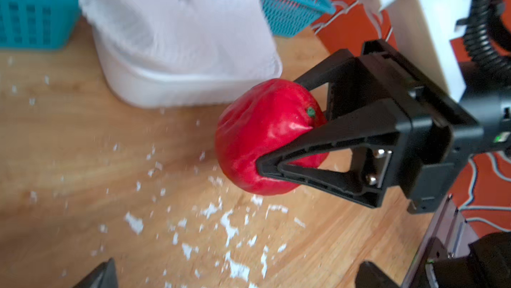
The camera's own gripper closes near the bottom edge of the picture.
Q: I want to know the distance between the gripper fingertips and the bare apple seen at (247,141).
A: 8.9 centimeters
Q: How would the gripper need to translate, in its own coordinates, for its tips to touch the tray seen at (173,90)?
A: 7.0 centimeters to the left, 1.4 centimeters up, 18.9 centimeters forward
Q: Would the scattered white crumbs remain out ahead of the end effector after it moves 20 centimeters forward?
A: No
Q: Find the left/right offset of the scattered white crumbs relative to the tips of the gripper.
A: 0.5 centimeters to the left
